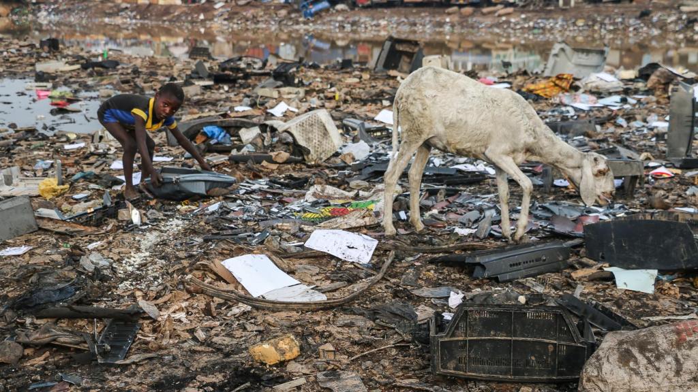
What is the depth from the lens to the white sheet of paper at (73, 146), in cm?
1003.9
